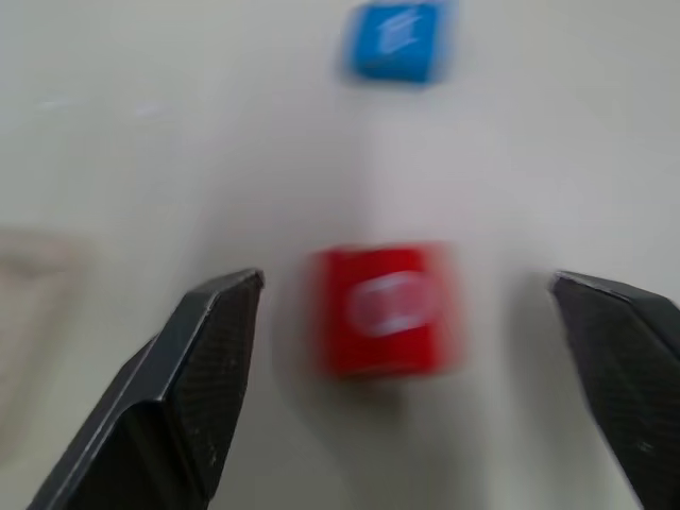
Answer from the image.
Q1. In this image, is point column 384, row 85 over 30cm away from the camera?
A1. No.

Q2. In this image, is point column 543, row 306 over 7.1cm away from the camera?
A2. Yes.

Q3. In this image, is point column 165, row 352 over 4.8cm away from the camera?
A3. Yes.

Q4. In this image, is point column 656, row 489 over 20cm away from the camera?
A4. No.

